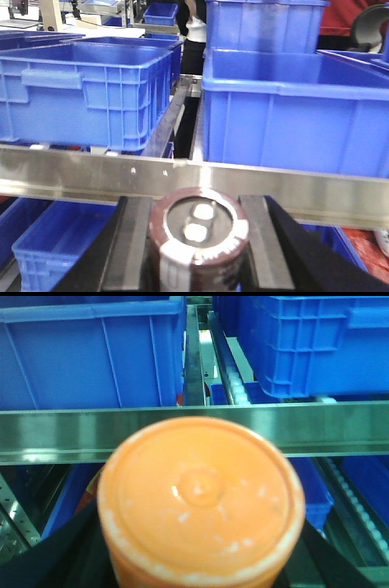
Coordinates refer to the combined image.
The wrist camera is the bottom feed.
**Please compute the straight-line distance between the fat orange round-topped cylinder @ <200, 497> and the point at <131, 512>. Report lengths in mm.**
19

**What's the distance from my viewpoint to the point at <370, 377>? Report lengths in mm.**
475

**distance from the point at <258, 306> to the point at <326, 351>? Report lengths in mm.**
148

**need distance the point at <156, 357> to the point at <370, 377>
Report lengths in mm.**
337

**How far does the fat orange round-topped cylinder @ <200, 497> lie from the point of view of this shot? Report lengths in mm.**
81

**Need the farther of the point at <131, 512> and the point at <153, 353> from the camera.**
point at <153, 353>

**How far does the camera sit from the point at <258, 306>? Report lengths in mm.**
526

**Is the point at <156, 357> nearer than 940 mm to the camera or not? True or false?**
True

